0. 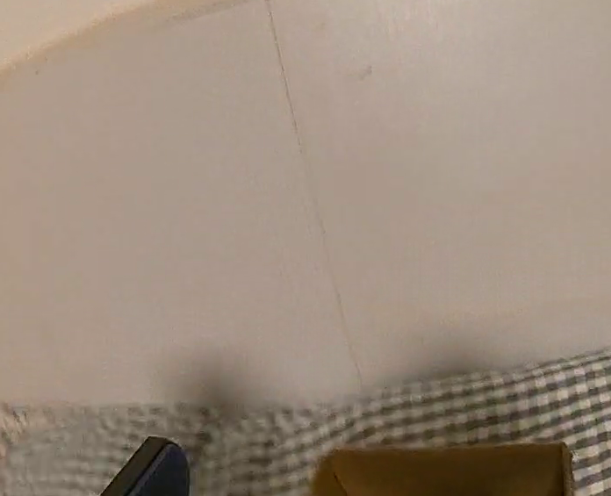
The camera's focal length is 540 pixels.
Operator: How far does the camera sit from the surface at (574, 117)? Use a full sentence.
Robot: Along the camera's viewing axis, the surface at (574, 117) is 41.5 cm out.
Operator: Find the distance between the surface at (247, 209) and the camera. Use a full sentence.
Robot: In camera coordinates, the surface at (247, 209) has a depth of 50.5 cm.
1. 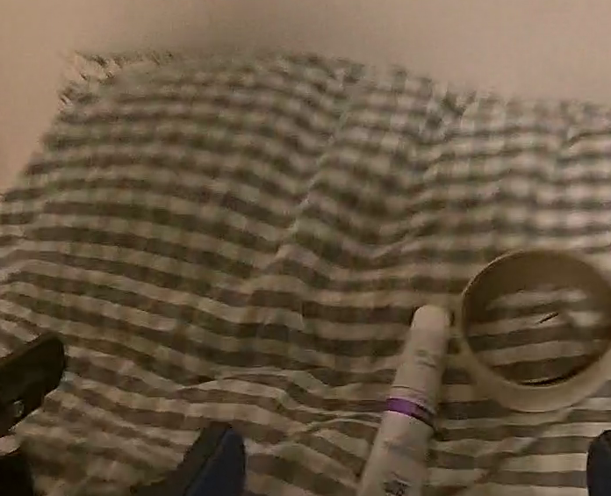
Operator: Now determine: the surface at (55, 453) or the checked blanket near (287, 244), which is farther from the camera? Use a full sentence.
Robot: Comparing how far the surface at (55, 453) and the checked blanket near (287, 244) are from the camera, the farther is the checked blanket near (287, 244).
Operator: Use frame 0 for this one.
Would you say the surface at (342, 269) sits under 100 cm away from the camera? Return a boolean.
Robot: True
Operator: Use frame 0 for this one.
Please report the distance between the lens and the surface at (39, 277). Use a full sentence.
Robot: The z-distance from the camera to the surface at (39, 277) is 58.1 cm.
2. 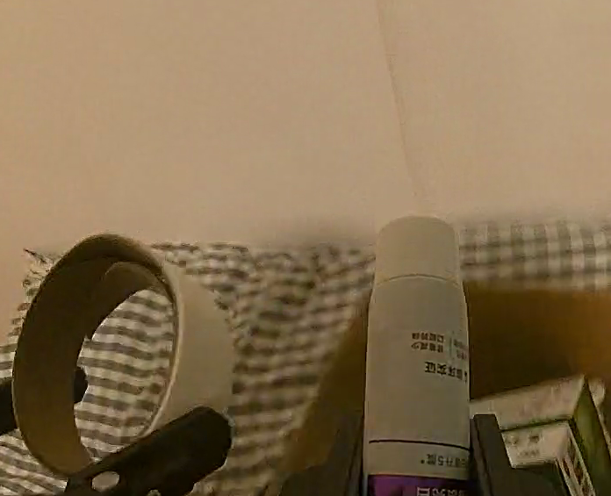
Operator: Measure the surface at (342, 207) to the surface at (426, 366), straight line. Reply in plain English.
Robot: Straight-line distance, the surface at (342, 207) to the surface at (426, 366): 42.0 cm.
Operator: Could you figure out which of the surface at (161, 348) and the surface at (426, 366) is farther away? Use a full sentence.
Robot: In this photo, of the surface at (161, 348) and the surface at (426, 366), the more distant one is the surface at (161, 348).
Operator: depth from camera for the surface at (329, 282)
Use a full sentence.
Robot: The estimated depth of the surface at (329, 282) from the camera is 48.8 cm.
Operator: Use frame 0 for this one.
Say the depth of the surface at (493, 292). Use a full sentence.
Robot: From where the picture was taken, the surface at (493, 292) is about 49.8 cm away.
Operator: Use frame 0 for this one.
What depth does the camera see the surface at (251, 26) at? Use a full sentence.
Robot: The range from the camera to the surface at (251, 26) is 43.2 cm.
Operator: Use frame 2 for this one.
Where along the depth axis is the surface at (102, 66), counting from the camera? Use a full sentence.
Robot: The estimated depth of the surface at (102, 66) from the camera is 50.1 cm.
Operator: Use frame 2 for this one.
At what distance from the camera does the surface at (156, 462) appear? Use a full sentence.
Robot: Relative to the camera, the surface at (156, 462) sits at a depth of 13.0 cm.
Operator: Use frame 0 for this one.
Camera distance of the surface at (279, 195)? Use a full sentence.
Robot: From where the picture was taken, the surface at (279, 195) is about 49.3 cm away.
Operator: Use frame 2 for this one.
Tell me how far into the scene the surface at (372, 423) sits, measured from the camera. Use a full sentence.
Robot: Looking through the camera, the surface at (372, 423) is about 10.8 cm away.
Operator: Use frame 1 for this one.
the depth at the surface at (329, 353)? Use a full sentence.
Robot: The camera is separated from the surface at (329, 353) by 28.5 cm.
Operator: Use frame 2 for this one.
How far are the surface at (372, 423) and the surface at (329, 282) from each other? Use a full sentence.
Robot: The surface at (372, 423) and the surface at (329, 282) are 38.0 cm apart.
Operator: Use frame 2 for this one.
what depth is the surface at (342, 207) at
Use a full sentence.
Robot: The surface at (342, 207) is at a depth of 52.6 cm.
